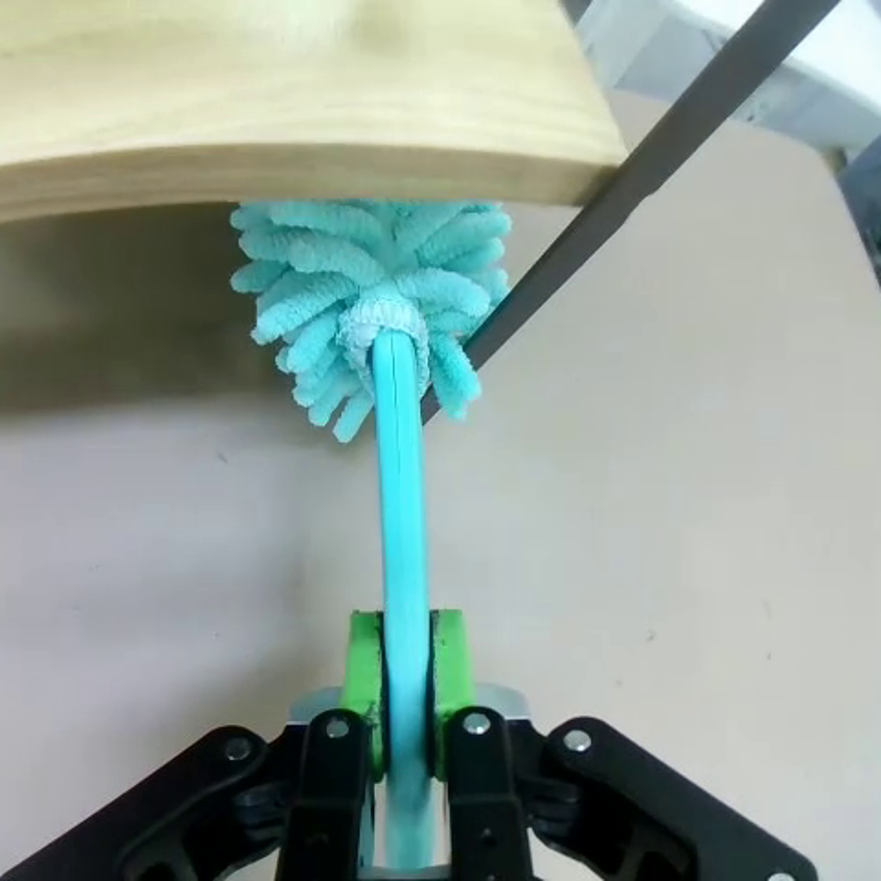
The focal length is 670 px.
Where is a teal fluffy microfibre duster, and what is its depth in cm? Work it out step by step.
Position in the image: (347, 270)
Endpoints: (257, 321), (481, 321)
Size in pixels = 481 - 257 = 224 px
True size ≈ 5.2 cm
Distance = focal length · true size / size in pixels = 670 · 5.2 / 224 = 15.6 cm
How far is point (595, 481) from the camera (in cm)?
25.5
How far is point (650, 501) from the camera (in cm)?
25.6
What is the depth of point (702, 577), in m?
0.25
